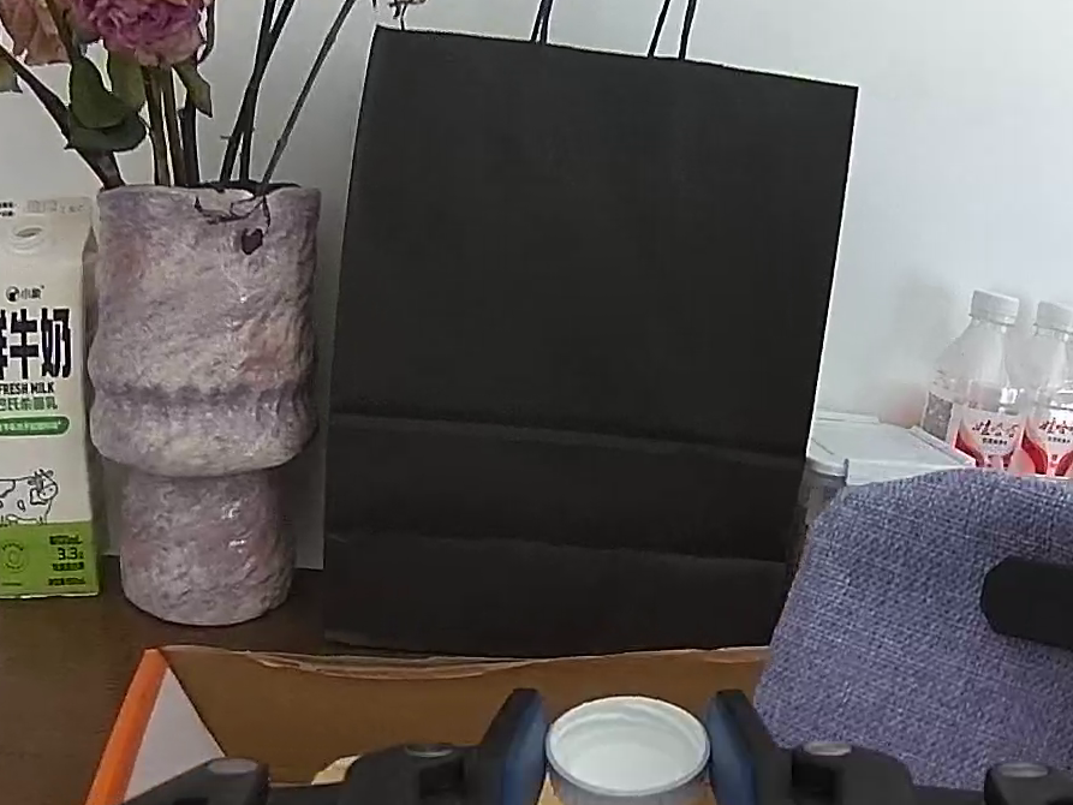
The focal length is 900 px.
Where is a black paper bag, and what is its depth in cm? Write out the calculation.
Location: (588, 278)
Endpoints: (336, 329), (815, 382)
Apparent size = sqrt((815 - 336)**2 + (382 - 329)**2) = 482 px
Real size ~ 24.6 cm
Depth = focal length * real size / apparent size = 900 * 24.6 / 482 = 45.9 cm
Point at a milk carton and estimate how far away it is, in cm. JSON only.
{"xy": [27, 267], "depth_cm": 39.4}
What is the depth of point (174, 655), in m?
0.305
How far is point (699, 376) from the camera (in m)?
0.458
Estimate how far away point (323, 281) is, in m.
0.474
